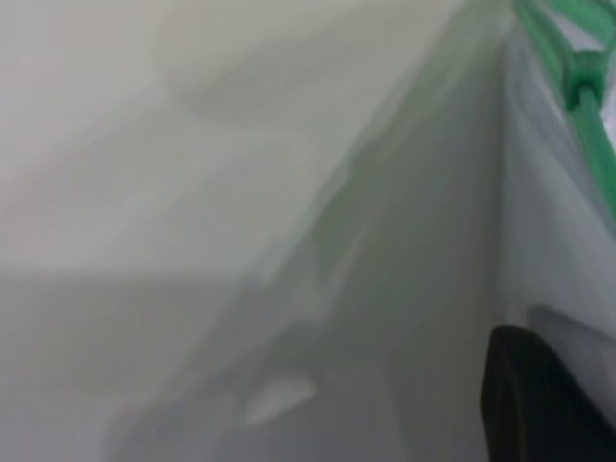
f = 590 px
Input: Depth to the surface at (x=1, y=391), please. In cm, please. A rough figure will do. Tell me briefly.
Output: I'd say 12 centimeters.
